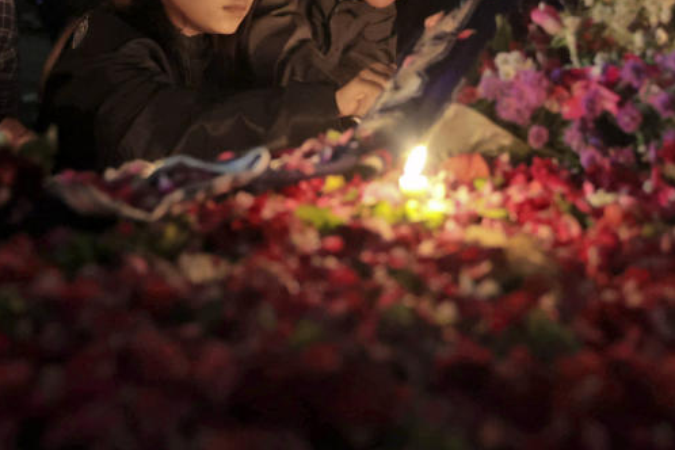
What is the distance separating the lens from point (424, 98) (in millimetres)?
2699

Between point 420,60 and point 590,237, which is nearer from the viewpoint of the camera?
point 590,237

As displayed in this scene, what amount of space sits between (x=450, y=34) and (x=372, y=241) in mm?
878

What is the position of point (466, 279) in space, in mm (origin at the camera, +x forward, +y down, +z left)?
(1815, 84, -198)

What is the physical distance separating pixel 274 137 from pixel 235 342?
1.52 meters

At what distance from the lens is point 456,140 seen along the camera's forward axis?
2.61m

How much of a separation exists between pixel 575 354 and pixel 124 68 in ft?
6.32

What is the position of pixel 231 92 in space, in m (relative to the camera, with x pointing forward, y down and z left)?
(3.17, -0.35, 0.28)

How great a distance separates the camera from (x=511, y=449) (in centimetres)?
135

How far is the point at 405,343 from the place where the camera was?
1.58 meters

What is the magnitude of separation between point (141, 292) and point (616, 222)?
918mm

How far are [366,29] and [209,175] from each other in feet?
5.76

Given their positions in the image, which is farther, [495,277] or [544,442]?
[495,277]

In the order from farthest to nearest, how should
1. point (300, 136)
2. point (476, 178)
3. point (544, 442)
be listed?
point (300, 136), point (476, 178), point (544, 442)

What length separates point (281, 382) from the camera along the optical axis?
1.44 m

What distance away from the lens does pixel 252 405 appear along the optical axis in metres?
1.45

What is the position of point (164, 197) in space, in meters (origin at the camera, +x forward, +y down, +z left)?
(2.11, -0.05, 0.30)

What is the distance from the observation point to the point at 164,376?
1458mm

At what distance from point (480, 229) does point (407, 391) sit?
0.69 metres

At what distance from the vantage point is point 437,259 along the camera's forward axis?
196 centimetres

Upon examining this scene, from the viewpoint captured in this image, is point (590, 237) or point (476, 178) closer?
point (590, 237)

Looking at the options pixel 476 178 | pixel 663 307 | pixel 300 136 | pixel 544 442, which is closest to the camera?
pixel 544 442

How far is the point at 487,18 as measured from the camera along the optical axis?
2888mm
